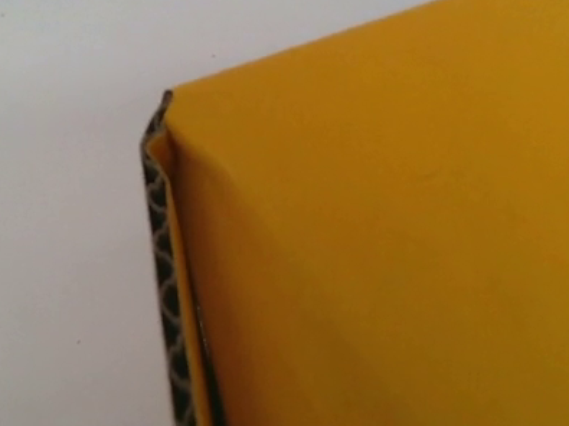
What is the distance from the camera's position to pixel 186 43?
0.348 meters

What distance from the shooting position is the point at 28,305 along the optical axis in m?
0.234

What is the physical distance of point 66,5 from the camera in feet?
1.150

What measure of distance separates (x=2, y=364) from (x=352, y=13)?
305mm

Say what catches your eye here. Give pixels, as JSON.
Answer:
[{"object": "paper box", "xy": [431, 266]}]

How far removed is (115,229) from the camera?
0.867 feet

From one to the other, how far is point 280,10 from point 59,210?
204 millimetres

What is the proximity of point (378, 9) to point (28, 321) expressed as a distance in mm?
302

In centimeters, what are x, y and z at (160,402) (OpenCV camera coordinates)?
(-5.0, 7.7, 22.1)

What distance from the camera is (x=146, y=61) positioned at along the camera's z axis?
0.333 meters

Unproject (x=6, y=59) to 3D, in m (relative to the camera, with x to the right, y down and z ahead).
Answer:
(-0.159, -0.088, 0.316)

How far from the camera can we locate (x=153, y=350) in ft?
0.765

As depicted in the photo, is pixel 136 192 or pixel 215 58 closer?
pixel 136 192

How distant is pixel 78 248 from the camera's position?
10.04 inches

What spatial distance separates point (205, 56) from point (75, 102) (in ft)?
0.275

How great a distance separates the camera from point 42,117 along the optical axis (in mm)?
296
